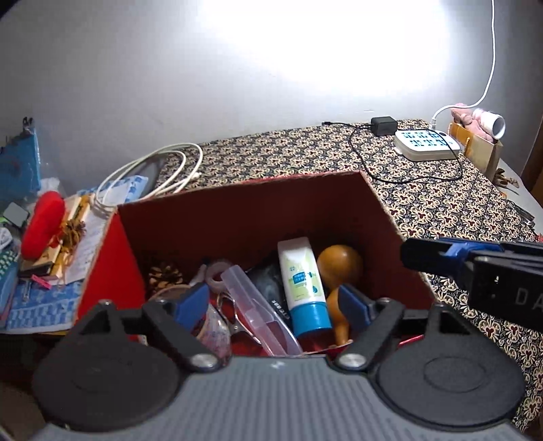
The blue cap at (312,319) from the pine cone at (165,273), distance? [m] 0.182 m
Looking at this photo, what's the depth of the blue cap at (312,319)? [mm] 237 mm
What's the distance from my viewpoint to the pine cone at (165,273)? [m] 0.284 m
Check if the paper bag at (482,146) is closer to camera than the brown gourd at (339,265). no
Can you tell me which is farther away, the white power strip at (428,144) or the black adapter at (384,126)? the black adapter
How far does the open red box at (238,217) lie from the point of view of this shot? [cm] 28.3 cm
